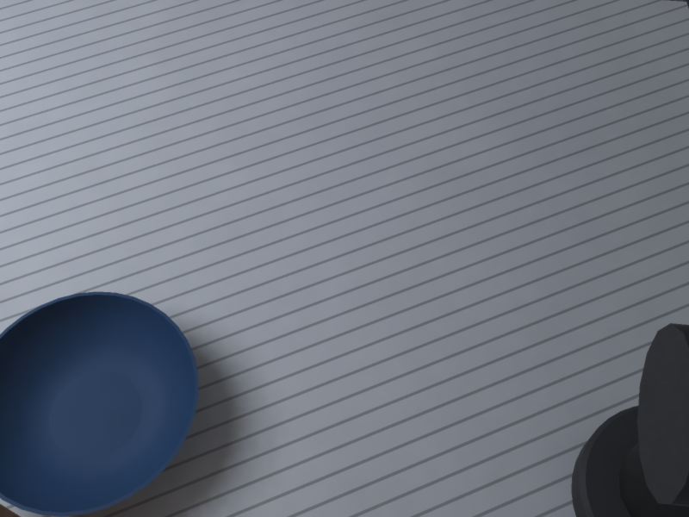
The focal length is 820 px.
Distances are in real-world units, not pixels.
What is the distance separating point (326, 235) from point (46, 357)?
0.910ft

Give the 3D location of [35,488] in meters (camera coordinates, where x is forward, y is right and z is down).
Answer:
(0.660, -0.247, 0.184)

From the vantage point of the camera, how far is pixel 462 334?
74.5 cm

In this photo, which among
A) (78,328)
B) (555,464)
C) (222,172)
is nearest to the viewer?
(555,464)

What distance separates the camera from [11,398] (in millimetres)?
703

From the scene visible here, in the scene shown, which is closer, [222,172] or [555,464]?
[555,464]

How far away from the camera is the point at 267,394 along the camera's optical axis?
0.72m

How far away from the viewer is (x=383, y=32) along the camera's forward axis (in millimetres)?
929

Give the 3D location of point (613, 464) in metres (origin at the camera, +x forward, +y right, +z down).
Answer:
(0.650, 0.212, 0.162)

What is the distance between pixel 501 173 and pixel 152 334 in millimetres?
376

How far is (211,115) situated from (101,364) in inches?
11.60

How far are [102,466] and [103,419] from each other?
0.04 metres

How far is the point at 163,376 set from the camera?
71.6 centimetres

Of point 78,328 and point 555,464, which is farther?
point 78,328

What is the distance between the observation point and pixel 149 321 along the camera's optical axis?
0.72 m

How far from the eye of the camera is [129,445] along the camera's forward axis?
69.4cm

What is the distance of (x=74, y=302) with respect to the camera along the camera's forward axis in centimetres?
71.9
